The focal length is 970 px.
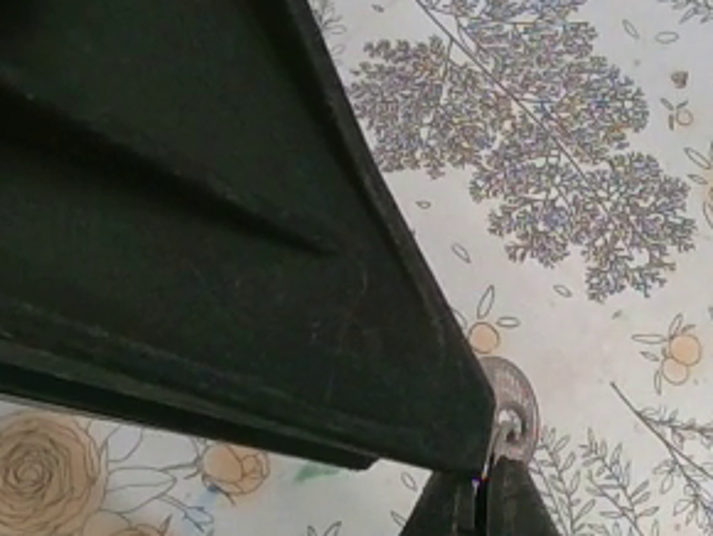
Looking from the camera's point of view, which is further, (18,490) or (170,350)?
(18,490)

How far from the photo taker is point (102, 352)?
4.04 inches

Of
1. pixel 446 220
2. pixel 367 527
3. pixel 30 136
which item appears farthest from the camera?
pixel 446 220

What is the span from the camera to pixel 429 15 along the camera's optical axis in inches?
12.75

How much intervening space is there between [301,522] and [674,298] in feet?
0.424

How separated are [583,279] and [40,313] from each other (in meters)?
0.215

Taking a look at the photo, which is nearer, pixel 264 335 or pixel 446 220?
pixel 264 335

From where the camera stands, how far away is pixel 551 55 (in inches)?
12.44

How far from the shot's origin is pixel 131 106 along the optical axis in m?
0.116

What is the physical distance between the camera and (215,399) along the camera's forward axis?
11.1 centimetres

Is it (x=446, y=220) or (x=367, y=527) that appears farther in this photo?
(x=446, y=220)

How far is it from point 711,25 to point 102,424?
0.754 ft

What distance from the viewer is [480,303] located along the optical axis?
0.290 metres

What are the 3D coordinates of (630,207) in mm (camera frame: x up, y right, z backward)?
(19, 85, -296)

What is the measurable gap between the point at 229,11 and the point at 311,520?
0.592 feet

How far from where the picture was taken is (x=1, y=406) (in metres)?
0.290

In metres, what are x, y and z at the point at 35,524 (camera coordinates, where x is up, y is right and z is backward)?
(-0.072, -0.089, -0.278)

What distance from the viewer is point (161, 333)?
11.3 centimetres

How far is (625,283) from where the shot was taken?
0.288 metres

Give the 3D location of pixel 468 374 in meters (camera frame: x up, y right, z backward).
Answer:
(-0.015, 0.015, -0.132)

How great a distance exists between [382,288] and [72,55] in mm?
45

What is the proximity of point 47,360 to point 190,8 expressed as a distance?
4.6 centimetres

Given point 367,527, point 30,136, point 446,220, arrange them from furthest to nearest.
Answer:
point 446,220, point 367,527, point 30,136
